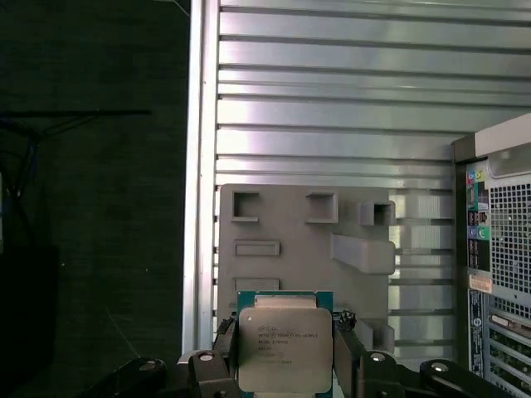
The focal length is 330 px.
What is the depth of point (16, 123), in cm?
101.3
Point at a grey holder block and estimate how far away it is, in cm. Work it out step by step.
Pixel: (371, 256)
Endpoints: (360, 271), (364, 239)
Span in the image = √((364 − 360)² + (271 − 239)²) = 32 px
True span ≈ 2.9 cm
Depth = focal length × true span / span in the image = 330 × 2.9 / 32 = 29.9 cm
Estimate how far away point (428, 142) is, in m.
0.44
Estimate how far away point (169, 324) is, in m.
1.21
